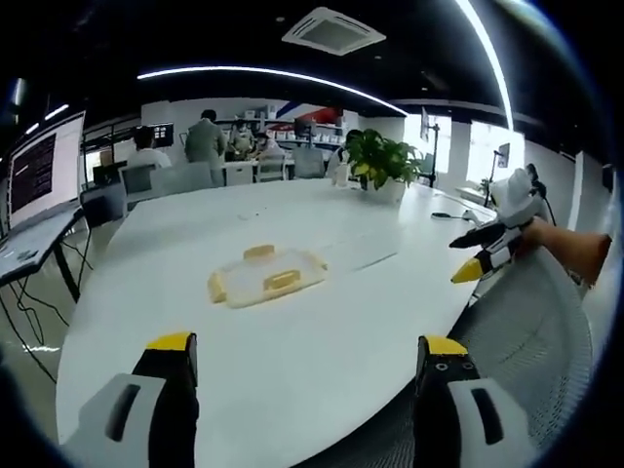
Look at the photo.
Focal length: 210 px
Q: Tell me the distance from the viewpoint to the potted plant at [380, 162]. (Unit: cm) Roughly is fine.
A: 80 centimeters.
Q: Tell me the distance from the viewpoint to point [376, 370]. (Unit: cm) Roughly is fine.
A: 19 centimeters.
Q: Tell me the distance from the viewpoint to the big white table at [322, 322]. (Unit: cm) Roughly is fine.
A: 26 centimeters.
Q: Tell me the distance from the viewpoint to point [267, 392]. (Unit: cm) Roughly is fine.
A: 16 centimeters.
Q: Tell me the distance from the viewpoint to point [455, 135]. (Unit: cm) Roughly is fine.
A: 413 centimeters.
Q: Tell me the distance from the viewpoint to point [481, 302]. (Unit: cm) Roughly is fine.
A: 28 centimeters.
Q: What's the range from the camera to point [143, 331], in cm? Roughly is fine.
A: 20 centimeters.
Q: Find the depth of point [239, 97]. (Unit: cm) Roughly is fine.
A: 436 centimeters.
